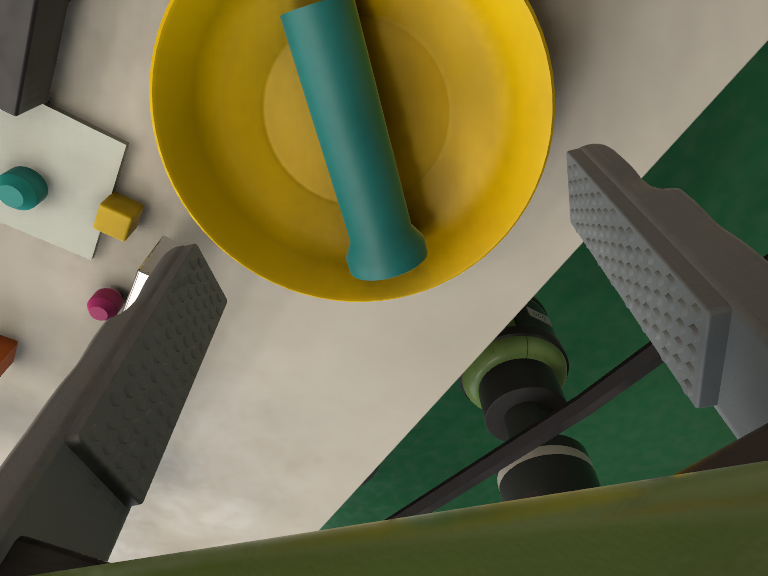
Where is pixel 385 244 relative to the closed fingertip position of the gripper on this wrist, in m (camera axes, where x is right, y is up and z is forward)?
(0.002, 0.010, 0.158)

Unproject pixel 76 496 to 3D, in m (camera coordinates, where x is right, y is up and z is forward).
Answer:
(-0.055, -0.037, 0.090)

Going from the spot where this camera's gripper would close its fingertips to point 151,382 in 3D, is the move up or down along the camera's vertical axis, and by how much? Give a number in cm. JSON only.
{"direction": "down", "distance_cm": 3.7}

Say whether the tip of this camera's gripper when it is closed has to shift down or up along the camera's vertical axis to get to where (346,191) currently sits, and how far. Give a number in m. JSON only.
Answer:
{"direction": "up", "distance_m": 0.040}

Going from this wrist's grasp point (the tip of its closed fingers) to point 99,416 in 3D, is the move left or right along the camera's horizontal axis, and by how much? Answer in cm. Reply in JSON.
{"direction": "left", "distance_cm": 5.3}

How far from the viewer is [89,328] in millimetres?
419

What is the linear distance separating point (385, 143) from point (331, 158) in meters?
0.03

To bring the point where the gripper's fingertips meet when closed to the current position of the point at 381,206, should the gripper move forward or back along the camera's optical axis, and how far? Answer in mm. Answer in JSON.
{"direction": "forward", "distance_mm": 149}

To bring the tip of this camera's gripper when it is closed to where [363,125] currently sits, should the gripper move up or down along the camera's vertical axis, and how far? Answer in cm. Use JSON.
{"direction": "up", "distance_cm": 7.2}

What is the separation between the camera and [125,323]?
11.6 centimetres

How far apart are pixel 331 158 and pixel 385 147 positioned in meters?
0.03

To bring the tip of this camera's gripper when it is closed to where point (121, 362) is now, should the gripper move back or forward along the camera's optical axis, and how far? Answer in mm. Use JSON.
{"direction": "back", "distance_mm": 40}

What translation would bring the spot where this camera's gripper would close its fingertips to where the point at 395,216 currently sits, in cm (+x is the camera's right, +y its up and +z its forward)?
(0.7, 2.7, 15.5)

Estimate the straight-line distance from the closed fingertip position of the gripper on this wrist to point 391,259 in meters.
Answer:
0.16

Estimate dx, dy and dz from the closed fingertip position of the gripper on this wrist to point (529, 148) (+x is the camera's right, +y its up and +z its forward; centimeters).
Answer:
(8.5, 6.5, 14.9)

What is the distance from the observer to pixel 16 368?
0.44 m

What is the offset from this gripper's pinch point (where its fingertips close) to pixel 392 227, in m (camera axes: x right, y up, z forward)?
(0.006, 0.020, 0.156)

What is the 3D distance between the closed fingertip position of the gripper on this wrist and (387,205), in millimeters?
154

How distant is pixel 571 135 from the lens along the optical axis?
1.086 ft

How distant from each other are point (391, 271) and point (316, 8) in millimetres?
144
